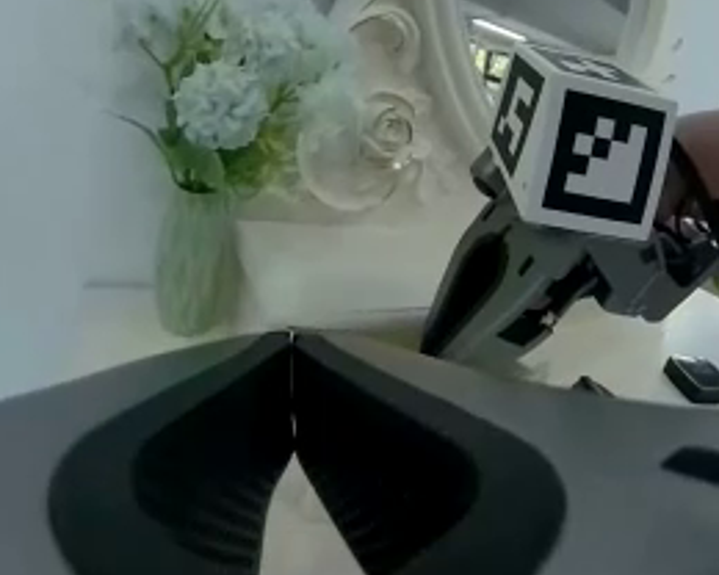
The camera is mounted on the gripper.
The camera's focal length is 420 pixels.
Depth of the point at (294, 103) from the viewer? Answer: Estimated at 207mm.
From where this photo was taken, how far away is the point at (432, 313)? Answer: Roughly 291mm from the viewpoint.
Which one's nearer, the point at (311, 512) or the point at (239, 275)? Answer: The point at (311, 512) is in front.
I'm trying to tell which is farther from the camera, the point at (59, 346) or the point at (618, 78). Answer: The point at (59, 346) lies farther out.
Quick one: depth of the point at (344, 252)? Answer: The camera is 344mm from the point at (344, 252).
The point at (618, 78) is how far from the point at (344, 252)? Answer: Straight line: 232mm.
